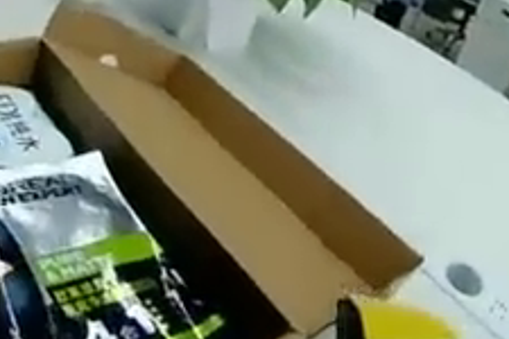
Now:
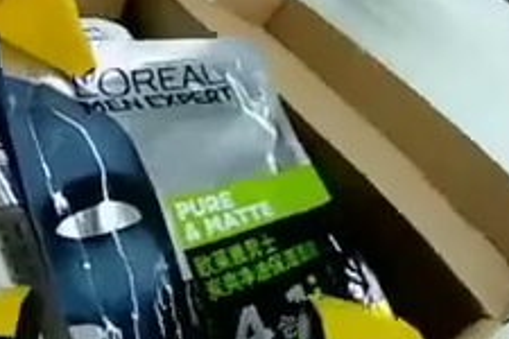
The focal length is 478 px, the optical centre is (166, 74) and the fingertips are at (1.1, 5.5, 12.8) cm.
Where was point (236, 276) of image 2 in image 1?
[86, 302]
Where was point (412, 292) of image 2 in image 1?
[240, 311]
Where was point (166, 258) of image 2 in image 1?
[33, 292]
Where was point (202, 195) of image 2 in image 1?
[59, 254]
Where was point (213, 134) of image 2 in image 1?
[68, 215]
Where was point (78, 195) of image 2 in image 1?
out of view
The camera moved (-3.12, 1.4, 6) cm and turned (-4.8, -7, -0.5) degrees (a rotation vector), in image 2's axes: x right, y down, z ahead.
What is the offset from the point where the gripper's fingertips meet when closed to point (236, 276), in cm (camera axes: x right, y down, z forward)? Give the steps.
Same point in image 1: (86, 302)
Lens distortion: too large to triangulate
Depth by eye: about 13.8 cm
Right of the camera: about 2.2 cm
Down from the camera: about 6.3 cm
From the fingertips = (right, down, depth) - fingertips = (2.2, 6.3, 13.8) - (1.1, 5.5, 12.8) = (1.1, 0.8, 1.0) cm
If I closed now, would that point be between the fingertips? maybe
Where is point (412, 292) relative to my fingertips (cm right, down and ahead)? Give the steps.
Same point in image 1: (240, 311)
Lens distortion: too large to triangulate
Depth by eye: about 14.4 cm
Right of the camera: about 9.0 cm
Down from the camera: about 7.9 cm
From the fingertips = (right, down, depth) - fingertips = (9.0, 7.9, 14.4) - (1.1, 5.5, 12.8) = (7.9, 2.4, 1.6) cm
If I closed now, would that point be between the fingertips? no
